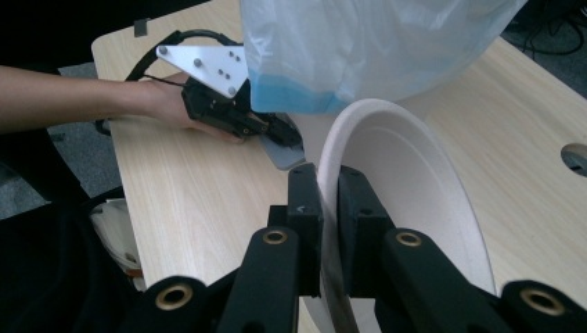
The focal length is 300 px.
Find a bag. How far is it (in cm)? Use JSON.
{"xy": [339, 52], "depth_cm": 19.3}
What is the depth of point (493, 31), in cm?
21.8
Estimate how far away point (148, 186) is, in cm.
36.9
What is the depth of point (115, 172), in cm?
115.1
